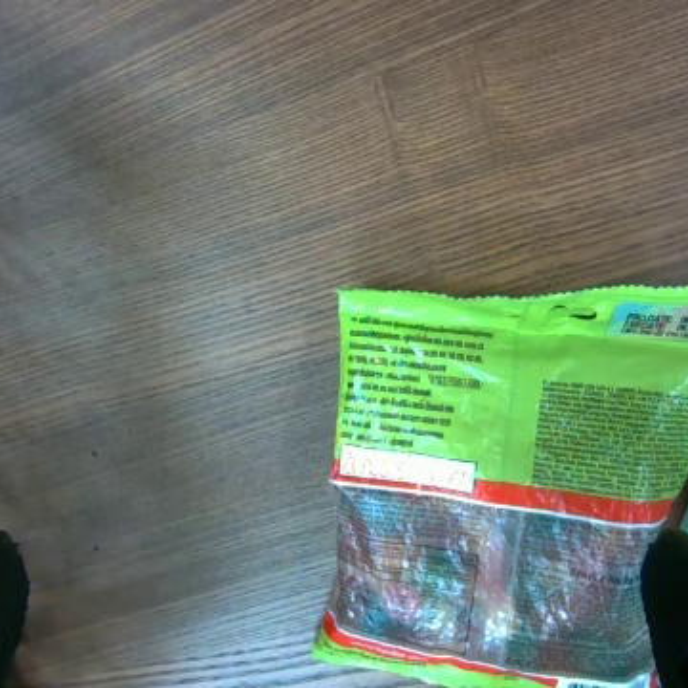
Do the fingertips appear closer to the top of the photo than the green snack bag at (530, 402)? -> no
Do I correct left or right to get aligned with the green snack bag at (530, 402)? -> right
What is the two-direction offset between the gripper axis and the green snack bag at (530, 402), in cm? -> right 6.8, then down 4.3
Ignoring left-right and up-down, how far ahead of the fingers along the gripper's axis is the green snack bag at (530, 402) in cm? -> 11.8
